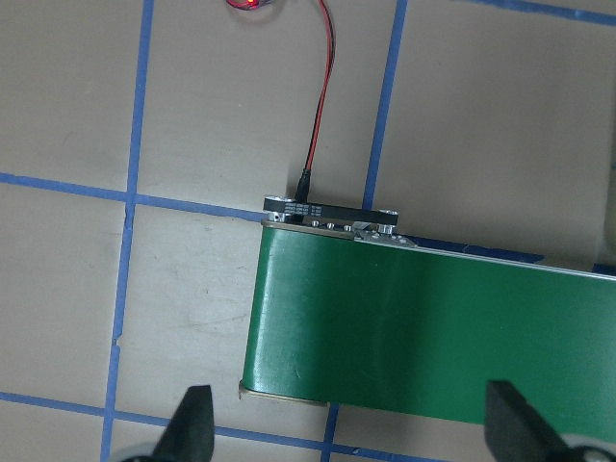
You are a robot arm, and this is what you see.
What's the distance to the surface at (165, 78) from the camera position?
~17.3 inches

What's the distance to the surface at (531, 379) from the camera position?
~15.7 inches

What's the distance to the surface at (428, 252) from the camera position?
~15.2 inches

